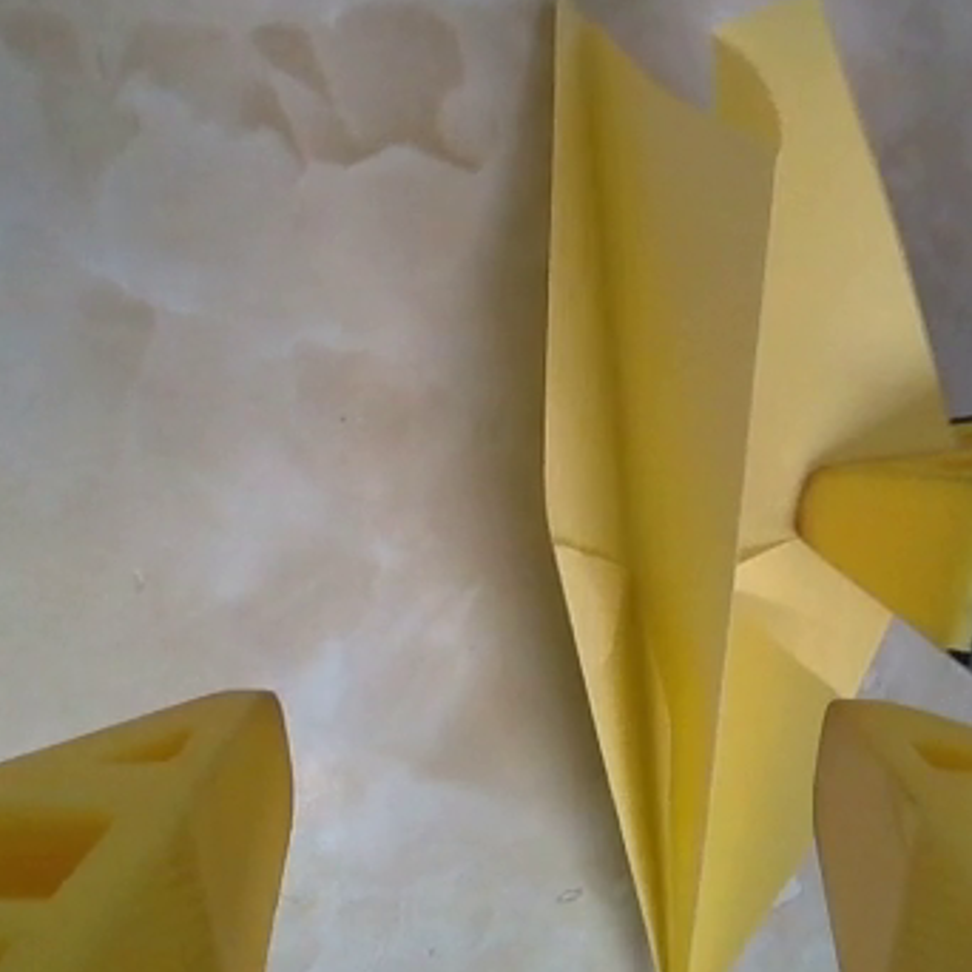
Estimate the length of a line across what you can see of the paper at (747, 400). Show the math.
True size ≈ 18.3 cm
Endpoints: (747, 21), (747, 939)
Size in the image = 939 - 21 = 918 px
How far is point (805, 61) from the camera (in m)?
0.210
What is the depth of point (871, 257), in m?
0.212
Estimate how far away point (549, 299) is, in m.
0.207
